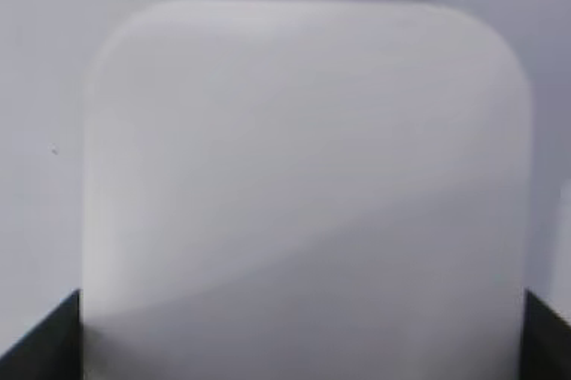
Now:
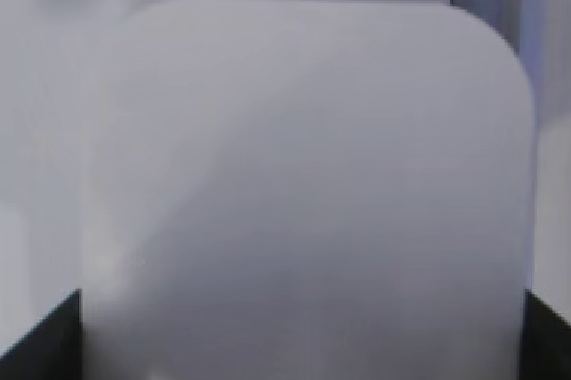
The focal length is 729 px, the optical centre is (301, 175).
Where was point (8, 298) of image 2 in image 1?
[570, 174]
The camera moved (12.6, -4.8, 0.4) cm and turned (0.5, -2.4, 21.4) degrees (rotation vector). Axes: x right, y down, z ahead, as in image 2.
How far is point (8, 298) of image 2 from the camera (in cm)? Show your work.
In image 1: (570, 174)
Lens distortion: small
Without the rotation = (570, 174) rotated by (-0.5, 2.4, -21.4) degrees = (586, 75)
Shift in x = 586 − 8 = 578 px
Pixels from centre = 586 − 301 = 285 px
Depth = (focal length × move right − pixels from centre × move ahead) ÷ shift = (729 × 12.6 − 285 × 0.4) ÷ 578 = (9185.4 − 114) ÷ 578 = 9071.4 ÷ 578 = 15.7 cm
